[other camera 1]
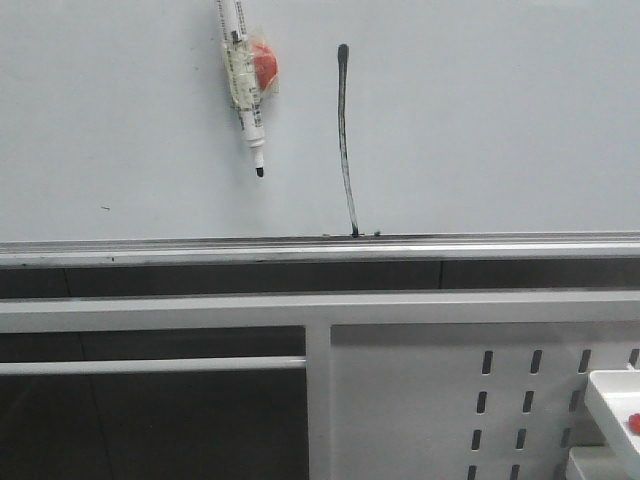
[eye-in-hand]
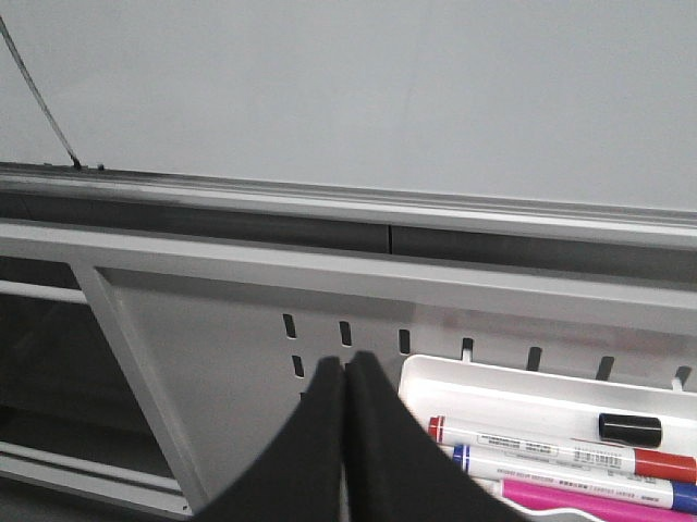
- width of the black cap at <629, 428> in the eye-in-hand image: 17 mm
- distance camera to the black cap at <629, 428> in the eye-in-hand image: 317 mm
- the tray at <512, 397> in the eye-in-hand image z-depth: 347 mm
